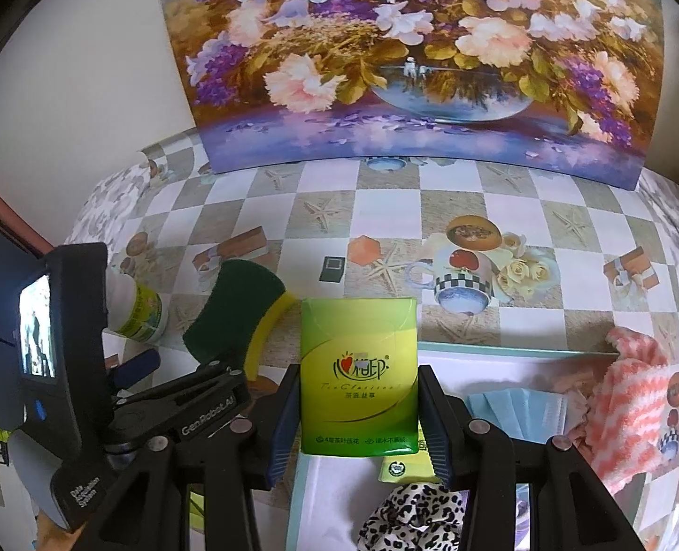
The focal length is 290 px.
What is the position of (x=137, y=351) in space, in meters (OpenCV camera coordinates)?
(-0.236, 0.083, 0.267)

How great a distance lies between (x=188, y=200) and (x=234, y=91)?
16.4cm

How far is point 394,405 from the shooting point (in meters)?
0.10

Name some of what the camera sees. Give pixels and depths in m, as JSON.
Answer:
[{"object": "checkered table", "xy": [450, 200], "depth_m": 0.268}]

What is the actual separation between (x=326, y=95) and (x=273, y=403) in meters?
0.29

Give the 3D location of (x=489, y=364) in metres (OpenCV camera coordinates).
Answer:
(0.115, 0.067, 0.192)

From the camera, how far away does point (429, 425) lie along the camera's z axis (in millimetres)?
83

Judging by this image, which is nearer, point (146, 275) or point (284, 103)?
point (284, 103)

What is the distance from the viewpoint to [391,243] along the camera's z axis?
0.847 ft

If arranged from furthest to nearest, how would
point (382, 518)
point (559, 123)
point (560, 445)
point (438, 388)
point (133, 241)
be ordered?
point (133, 241)
point (559, 123)
point (382, 518)
point (438, 388)
point (560, 445)

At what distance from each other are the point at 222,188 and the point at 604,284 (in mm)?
456

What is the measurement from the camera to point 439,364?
0.20 m

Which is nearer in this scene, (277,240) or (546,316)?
(546,316)

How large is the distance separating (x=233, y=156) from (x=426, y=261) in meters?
0.28

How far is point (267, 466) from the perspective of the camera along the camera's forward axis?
6.2 centimetres

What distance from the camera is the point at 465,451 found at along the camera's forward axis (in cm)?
6.2

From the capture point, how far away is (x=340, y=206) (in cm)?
29.0

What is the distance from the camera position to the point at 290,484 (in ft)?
0.60
